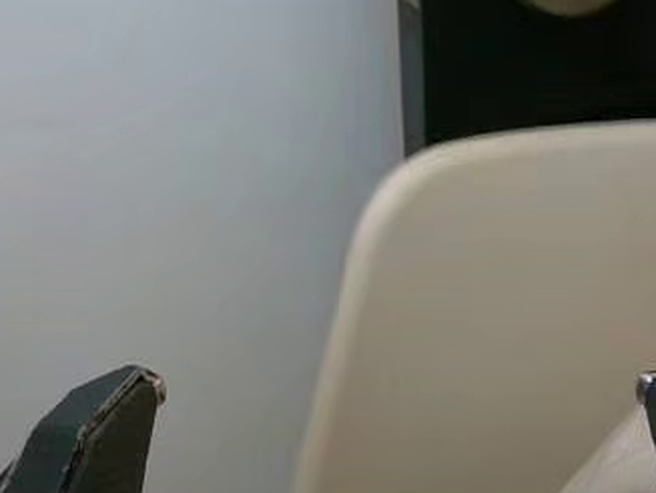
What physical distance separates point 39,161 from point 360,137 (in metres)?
0.170

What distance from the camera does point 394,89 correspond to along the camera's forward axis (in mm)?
426

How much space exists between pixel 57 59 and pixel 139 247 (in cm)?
11.5

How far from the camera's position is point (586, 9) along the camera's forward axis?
0.348m

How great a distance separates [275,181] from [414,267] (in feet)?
0.323

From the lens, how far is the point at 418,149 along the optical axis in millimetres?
414

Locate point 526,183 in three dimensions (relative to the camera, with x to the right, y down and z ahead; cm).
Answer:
(9.7, -3.0, 39.7)

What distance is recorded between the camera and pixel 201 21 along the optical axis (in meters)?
0.406

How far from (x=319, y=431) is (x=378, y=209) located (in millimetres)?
116

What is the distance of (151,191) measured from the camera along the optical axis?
1.491 ft

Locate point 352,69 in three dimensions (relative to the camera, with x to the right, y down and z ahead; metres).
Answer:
(0.012, -0.090, 0.420)

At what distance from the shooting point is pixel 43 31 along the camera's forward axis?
40.1cm

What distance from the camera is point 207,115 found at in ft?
1.420

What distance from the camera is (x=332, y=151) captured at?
1.460 feet

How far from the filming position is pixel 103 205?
1.497 feet

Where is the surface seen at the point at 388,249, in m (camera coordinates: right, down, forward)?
(0.030, 0.002, 0.404)

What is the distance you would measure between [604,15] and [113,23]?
22.9 cm
